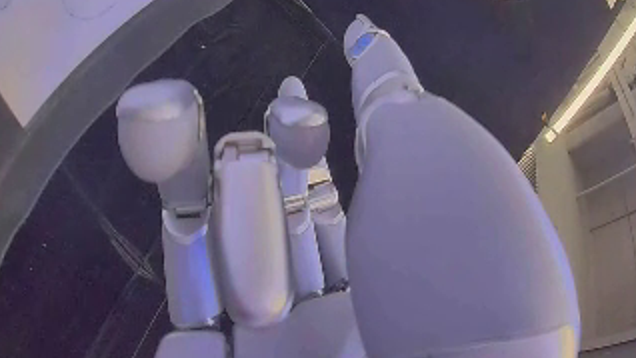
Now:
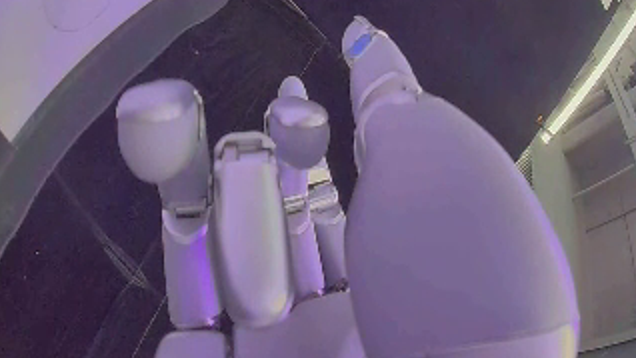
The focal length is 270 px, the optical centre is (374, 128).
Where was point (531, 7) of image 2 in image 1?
[535, 5]
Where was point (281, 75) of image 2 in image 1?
[284, 71]
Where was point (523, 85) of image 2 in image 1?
[526, 83]
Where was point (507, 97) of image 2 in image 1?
[511, 94]
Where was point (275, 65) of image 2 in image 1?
[281, 59]
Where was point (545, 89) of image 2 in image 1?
[548, 87]
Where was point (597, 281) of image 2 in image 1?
[599, 281]
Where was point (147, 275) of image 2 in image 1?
[153, 266]
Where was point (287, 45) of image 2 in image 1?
[292, 40]
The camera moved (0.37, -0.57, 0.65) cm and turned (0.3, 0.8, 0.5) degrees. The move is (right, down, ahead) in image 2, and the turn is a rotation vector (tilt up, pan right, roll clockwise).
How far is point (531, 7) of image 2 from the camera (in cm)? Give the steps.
Same point in image 1: (535, 5)
Lens distortion: too large to triangulate
Estimated depth ≈ 90.8 cm
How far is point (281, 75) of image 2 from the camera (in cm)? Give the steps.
Same point in image 1: (284, 71)
Lens distortion: too large to triangulate
Estimated depth ≈ 80.9 cm
